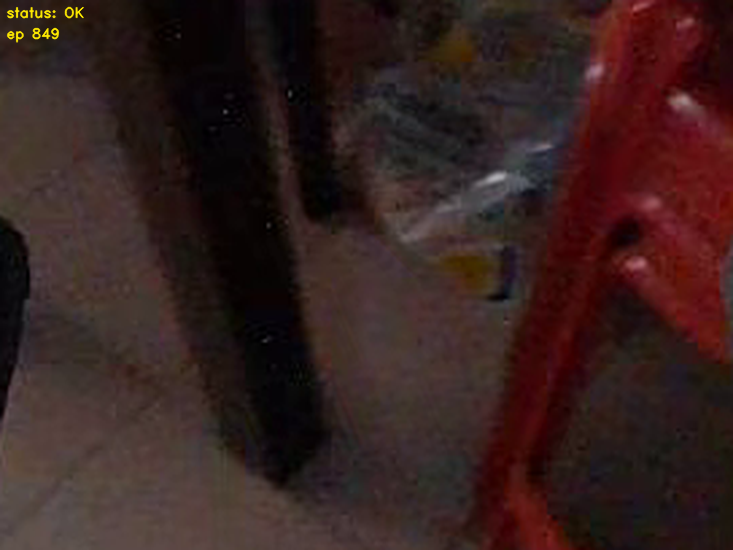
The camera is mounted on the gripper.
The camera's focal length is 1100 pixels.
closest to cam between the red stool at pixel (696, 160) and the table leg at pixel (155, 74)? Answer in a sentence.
Comparing the red stool at pixel (696, 160) and the table leg at pixel (155, 74), the smaller distance from the camera belongs to the red stool.
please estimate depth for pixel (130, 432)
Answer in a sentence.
The estimated depth of pixel (130, 432) from the camera is 930 millimetres.
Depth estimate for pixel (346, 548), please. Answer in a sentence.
From the viewpoint of this photo, pixel (346, 548) is 842 millimetres away.
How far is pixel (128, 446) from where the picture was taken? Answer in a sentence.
The camera is separated from pixel (128, 446) by 923 millimetres.
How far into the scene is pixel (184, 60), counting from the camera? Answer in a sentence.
Pixel (184, 60) is at a depth of 531 millimetres.
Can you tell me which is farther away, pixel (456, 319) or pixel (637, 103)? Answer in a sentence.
Comparing pixel (637, 103) and pixel (456, 319), the more distant object is pixel (456, 319).
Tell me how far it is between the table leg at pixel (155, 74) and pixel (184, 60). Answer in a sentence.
As the crow flies, the table leg at pixel (155, 74) to pixel (184, 60) is 19 millimetres.
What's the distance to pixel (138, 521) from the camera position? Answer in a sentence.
From where the picture was taken, pixel (138, 521) is about 876 millimetres away.
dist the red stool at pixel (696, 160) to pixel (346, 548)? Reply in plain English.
Straight-line distance, the red stool at pixel (696, 160) to pixel (346, 548): 493 millimetres.
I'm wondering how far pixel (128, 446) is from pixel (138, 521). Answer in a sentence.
The vector from pixel (138, 521) to pixel (128, 446) has a length of 73 millimetres.
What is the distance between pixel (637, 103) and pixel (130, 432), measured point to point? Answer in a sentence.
The distance from pixel (637, 103) to pixel (130, 432) is 598 millimetres.
